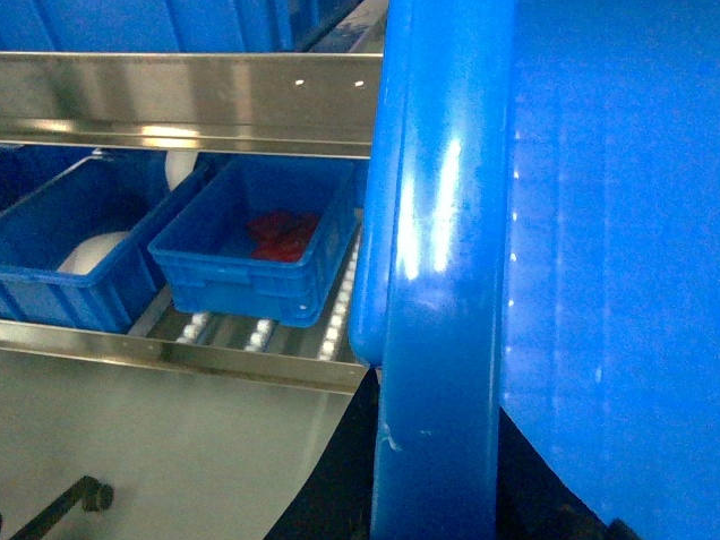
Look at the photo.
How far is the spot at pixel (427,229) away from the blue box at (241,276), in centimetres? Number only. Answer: 83
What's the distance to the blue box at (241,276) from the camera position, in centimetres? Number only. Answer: 87
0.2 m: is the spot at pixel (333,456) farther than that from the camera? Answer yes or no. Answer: no
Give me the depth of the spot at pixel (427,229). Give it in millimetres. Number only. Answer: 67
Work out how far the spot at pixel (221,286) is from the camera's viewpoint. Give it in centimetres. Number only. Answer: 90
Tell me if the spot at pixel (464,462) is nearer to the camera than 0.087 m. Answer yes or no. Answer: yes
